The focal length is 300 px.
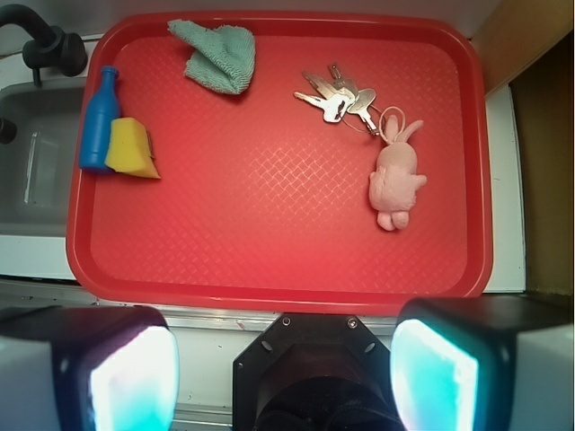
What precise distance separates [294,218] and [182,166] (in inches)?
5.01

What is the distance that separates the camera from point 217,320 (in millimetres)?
300

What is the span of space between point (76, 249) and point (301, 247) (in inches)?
8.94

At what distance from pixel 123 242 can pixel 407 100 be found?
13.14 inches

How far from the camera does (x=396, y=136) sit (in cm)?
29.5

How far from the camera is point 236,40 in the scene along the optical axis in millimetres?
303

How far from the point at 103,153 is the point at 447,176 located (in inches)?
13.73

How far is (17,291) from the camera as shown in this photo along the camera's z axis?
31.3cm

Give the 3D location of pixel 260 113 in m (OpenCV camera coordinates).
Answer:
(-0.013, -0.112, 0.310)

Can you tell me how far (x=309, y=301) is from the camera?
0.907 ft

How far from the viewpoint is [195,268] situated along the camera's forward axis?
298mm

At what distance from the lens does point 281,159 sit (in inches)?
12.04

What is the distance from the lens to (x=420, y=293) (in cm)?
28.8

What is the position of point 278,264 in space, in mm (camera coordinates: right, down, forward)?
(5, 44, 296)

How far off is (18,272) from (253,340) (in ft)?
0.92

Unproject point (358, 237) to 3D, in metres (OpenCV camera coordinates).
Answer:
(0.085, 0.018, 0.297)

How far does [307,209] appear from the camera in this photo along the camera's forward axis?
0.30 metres

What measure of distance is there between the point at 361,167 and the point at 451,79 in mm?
145
